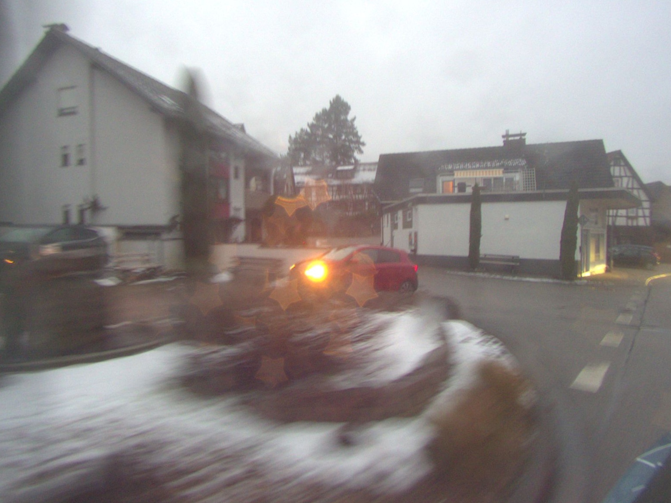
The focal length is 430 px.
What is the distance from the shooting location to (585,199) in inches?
971

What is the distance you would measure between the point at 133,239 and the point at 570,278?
1913cm

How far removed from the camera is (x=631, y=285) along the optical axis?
1904 cm

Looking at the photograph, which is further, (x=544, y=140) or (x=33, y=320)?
(x=544, y=140)

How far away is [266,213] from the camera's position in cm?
1830

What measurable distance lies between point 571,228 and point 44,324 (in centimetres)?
2178

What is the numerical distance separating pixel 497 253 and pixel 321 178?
49256mm

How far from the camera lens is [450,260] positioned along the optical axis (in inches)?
991

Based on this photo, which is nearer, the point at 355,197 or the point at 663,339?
the point at 663,339

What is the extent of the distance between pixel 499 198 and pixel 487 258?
128 inches

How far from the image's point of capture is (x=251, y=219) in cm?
3038

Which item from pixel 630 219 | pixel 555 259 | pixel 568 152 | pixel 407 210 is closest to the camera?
pixel 555 259

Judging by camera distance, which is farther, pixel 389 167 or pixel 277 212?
pixel 389 167

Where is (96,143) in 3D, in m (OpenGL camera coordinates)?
(-11.48, 4.98, -19.84)

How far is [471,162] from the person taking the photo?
36.8 metres

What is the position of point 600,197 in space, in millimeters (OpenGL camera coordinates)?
(14600, 2904, -24909)

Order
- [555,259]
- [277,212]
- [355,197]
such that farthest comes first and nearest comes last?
1. [355,197]
2. [555,259]
3. [277,212]

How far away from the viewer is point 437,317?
873 cm

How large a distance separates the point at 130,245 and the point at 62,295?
11.7 meters

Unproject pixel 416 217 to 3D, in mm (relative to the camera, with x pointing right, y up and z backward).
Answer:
(4861, 2003, -26328)

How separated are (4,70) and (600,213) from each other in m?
32.1

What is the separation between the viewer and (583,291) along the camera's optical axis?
612 inches

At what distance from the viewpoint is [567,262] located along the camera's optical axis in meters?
21.3
